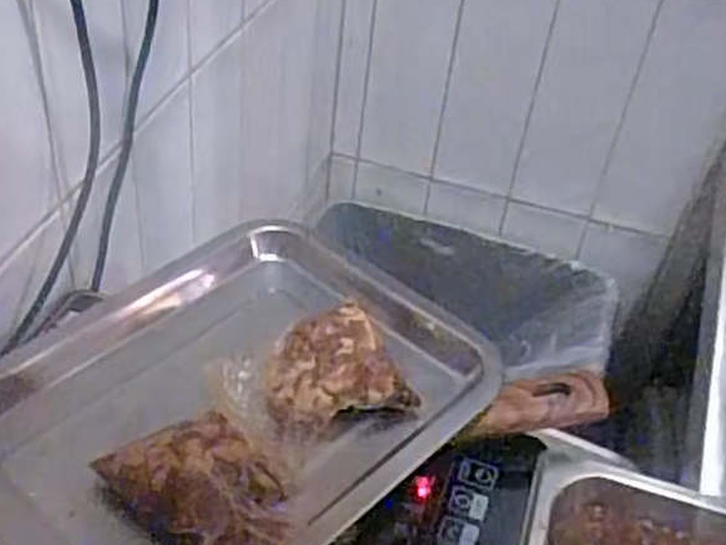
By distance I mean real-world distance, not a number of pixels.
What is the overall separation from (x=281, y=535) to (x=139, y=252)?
42.2 cm

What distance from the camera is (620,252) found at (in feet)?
3.817

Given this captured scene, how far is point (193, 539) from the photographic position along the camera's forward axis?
0.444m

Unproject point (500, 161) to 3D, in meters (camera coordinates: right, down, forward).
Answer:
(0.160, -0.131, 1.157)

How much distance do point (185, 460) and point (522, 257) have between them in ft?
2.574

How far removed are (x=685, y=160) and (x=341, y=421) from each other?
2.320 feet

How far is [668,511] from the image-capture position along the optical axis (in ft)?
1.910

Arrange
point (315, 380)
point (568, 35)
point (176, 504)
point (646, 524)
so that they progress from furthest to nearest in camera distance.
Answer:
point (568, 35) > point (646, 524) > point (315, 380) > point (176, 504)

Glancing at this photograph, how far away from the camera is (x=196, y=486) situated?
0.447 m

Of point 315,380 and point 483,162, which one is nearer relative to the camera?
point 315,380

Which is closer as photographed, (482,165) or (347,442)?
(347,442)

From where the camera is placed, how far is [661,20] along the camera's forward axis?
3.246 ft

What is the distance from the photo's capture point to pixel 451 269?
3.986 feet

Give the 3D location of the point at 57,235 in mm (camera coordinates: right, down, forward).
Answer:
(-209, -25, 623)

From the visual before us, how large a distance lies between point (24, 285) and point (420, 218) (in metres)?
0.687

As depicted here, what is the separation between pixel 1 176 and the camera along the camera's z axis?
55.7 centimetres

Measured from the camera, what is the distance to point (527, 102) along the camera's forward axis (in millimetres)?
1124

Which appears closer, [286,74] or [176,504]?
[176,504]

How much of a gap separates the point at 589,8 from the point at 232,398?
2.128ft

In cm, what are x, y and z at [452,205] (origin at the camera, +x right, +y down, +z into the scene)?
(10.7, -8.2, 119.8)

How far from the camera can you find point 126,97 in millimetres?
677

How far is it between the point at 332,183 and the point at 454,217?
159 millimetres

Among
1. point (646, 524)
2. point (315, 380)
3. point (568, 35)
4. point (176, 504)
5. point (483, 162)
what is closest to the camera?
point (176, 504)
